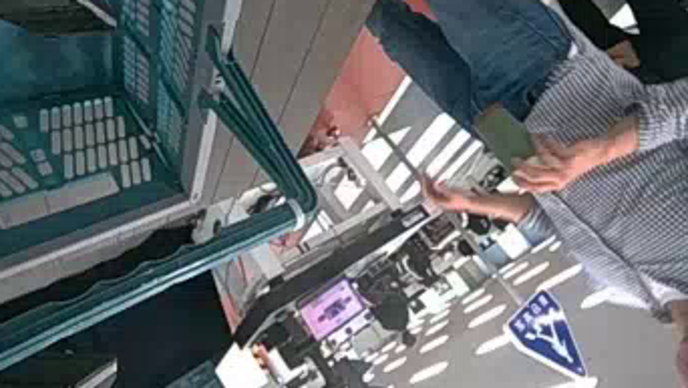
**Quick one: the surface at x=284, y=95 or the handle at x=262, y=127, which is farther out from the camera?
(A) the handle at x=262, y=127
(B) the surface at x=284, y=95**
(B)

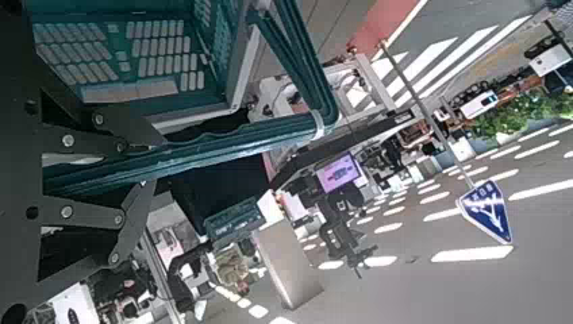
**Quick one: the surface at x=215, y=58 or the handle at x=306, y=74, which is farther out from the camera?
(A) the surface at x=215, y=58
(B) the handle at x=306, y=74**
(A)

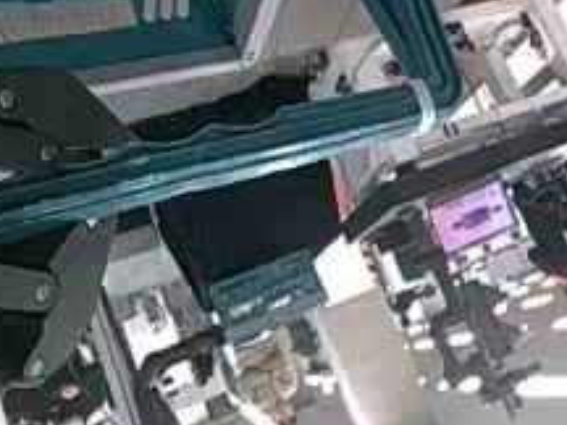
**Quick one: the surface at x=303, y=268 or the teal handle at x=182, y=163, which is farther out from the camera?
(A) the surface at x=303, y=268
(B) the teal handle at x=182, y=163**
(A)

